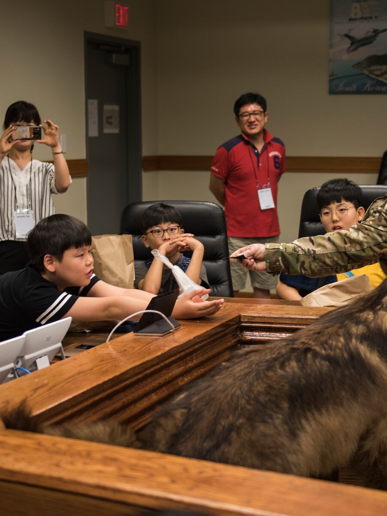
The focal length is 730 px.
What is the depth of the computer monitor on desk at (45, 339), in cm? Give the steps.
Opposite edges: (19, 365), (71, 318)
True size ≈ 18.2 cm
Apparent size = √((71 - 19)² + (365 - 318)²) = 70 px
Distance = focal length × true size / apparent size = 730 × 18.2 / 70 = 189.8 cm
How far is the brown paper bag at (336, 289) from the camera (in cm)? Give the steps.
Opposite edges: (302, 305), (370, 283)
True size ≈ 26.6 cm
Apparent size = √((370 - 302)² + (305 - 283)²) = 71 px
Distance = focal length × true size / apparent size = 730 × 26.6 / 71 = 273.5 cm
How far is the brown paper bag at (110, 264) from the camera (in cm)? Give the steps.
Opposite edges: (114, 234), (114, 285)
True size ≈ 21.6 cm
Apparent size = 285 - 234 = 51 px
Distance = focal length × true size / apparent size = 730 × 21.6 / 51 = 309.2 cm
